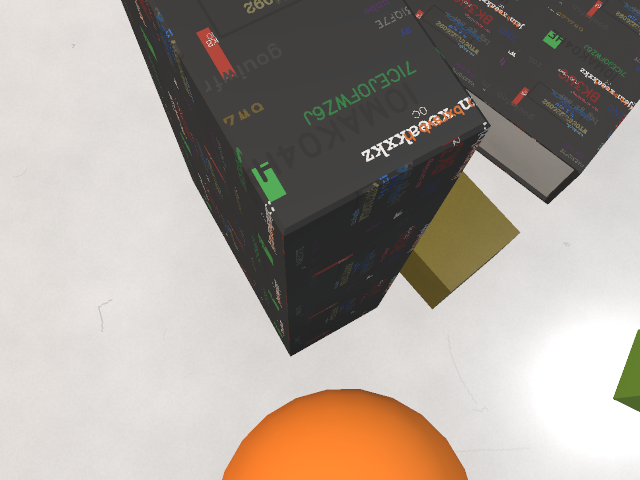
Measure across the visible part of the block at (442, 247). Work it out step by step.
Real size ~ 4.6 cm
Endpoints: (407, 280), (491, 202)
Size in the image = sqrt((491 - 407)**2 + (280 - 202)**2) = 115 px
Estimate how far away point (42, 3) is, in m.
0.309
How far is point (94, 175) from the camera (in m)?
0.287
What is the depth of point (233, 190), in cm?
14.7
